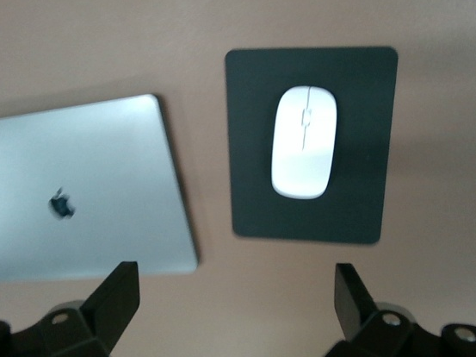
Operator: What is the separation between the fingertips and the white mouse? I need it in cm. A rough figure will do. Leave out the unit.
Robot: 18
